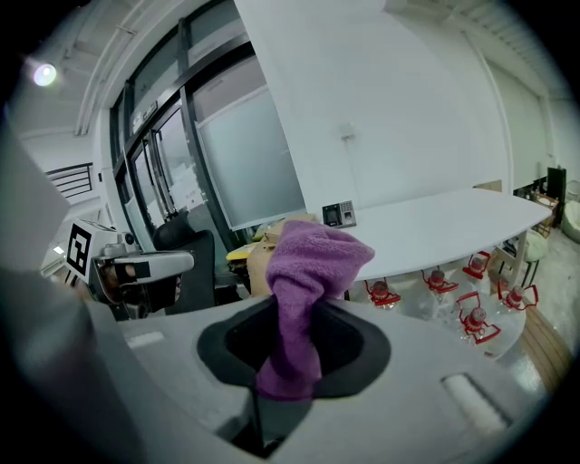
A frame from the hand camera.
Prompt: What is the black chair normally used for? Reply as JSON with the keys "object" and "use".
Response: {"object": "black chair", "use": "sitting on"}

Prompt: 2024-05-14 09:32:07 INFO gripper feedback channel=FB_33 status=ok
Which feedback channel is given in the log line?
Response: The feedback channel in the log line is FB_33.

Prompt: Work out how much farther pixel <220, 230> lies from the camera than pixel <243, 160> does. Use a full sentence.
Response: Behind pixel <243, 160>, at a greater camera distance, sits pixel <220, 230>, by 193 mm.

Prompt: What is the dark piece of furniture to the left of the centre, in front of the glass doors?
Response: A black office chair

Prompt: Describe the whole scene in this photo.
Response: A gripper holds a purple cloth in a bright room with white walls and tall dark-framed windows or doors. Behind it are a white table, a black chair and several large clear bottles with red handles. A white device with a black-and-white square marker is on the left.

